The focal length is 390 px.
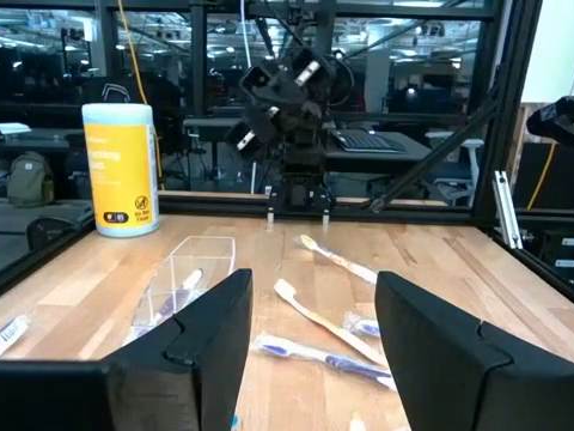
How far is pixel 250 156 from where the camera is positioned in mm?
603

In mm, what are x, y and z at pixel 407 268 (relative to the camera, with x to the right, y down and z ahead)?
(180, 80, 583)

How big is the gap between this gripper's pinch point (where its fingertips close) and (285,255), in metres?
0.51

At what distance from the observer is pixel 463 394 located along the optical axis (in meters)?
0.06

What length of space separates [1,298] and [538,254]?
0.90 m

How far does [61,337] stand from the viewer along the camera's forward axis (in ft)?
1.28

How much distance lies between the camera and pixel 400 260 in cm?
61.1

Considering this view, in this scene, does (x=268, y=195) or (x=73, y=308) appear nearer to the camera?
(x=73, y=308)

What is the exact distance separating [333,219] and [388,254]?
177 millimetres

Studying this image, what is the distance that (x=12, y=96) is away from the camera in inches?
131.58

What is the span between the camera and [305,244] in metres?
0.65

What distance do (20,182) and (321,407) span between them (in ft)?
12.36

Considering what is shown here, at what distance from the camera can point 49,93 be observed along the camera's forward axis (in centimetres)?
335.0

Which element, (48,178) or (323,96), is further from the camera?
(48,178)

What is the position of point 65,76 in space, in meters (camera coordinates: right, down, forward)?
(-1.943, -1.219, 3.324)

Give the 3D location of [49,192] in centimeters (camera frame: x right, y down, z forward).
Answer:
(-213.0, -20.9, 339.8)

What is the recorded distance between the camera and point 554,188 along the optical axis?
8.737 feet

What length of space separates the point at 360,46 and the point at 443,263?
3380 millimetres

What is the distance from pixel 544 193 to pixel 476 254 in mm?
2501

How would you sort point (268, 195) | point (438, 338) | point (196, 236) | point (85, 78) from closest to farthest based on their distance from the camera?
point (438, 338)
point (196, 236)
point (268, 195)
point (85, 78)

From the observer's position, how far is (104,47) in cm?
316.0

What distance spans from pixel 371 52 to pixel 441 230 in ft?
10.54

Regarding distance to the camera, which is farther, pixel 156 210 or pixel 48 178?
pixel 48 178

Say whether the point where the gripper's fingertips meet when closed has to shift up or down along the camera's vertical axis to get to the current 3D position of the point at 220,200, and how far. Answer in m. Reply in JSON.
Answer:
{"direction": "up", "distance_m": 0.052}

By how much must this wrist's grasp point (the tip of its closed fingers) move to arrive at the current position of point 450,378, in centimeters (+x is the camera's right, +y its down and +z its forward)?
(2.1, 0.8, -4.2)

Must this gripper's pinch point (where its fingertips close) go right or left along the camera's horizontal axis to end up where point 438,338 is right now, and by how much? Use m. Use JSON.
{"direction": "right", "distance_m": 0.020}

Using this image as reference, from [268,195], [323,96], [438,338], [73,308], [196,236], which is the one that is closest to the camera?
[438,338]
